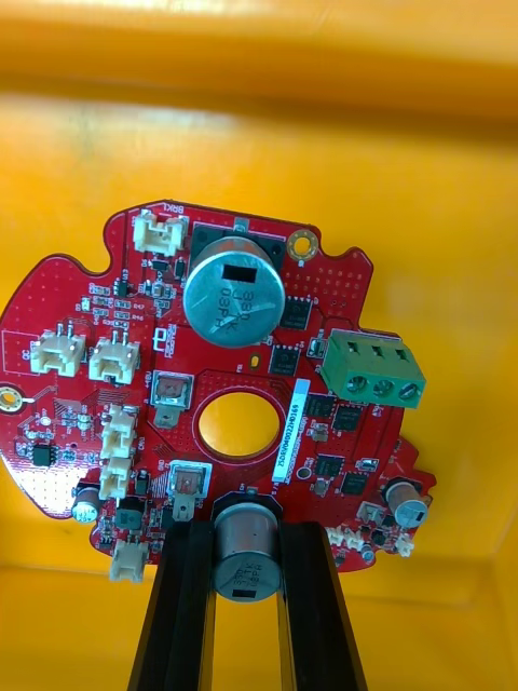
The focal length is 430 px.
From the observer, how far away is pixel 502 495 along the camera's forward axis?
0.735 feet

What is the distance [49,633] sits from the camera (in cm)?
23.6

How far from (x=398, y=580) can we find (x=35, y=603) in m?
0.217

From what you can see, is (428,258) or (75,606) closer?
(428,258)

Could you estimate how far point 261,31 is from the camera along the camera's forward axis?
0.465ft

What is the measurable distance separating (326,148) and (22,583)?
0.293 metres

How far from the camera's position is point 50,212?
0.557 feet

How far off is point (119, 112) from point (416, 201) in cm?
11.7

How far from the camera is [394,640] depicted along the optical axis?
0.245 metres

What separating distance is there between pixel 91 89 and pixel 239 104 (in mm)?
53

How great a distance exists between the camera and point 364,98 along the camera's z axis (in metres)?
0.150

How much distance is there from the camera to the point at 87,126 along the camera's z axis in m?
0.156

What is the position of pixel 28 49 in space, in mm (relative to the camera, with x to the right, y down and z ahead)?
(-77, -100, 146)

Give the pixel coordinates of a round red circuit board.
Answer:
(274, 390)

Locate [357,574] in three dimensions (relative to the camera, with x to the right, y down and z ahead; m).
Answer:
(0.065, 0.144, 0.252)

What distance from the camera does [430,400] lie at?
0.660ft

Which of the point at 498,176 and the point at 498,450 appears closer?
the point at 498,176

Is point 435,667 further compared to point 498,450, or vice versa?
point 435,667
